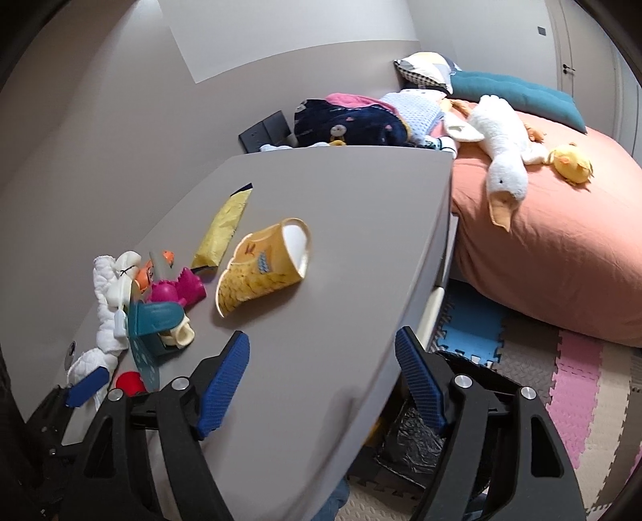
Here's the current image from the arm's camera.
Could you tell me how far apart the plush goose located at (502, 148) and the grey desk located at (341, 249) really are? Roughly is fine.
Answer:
31 inches
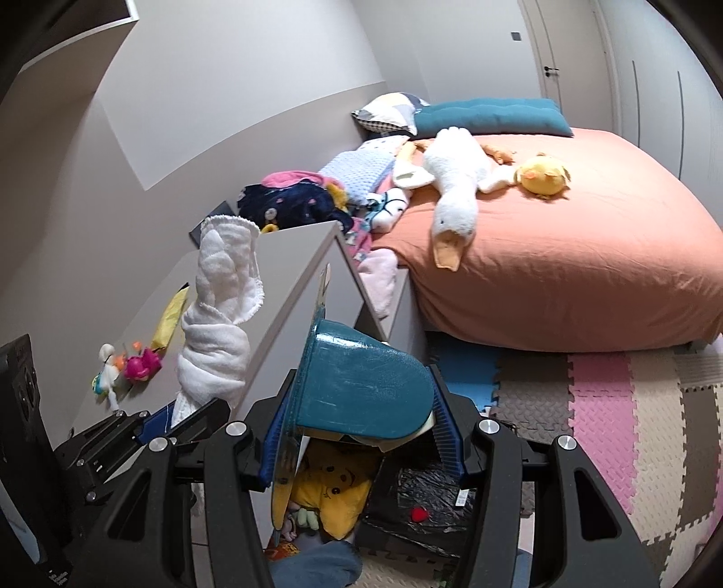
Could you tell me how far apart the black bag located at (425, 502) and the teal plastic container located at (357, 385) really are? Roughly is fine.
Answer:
32 inches
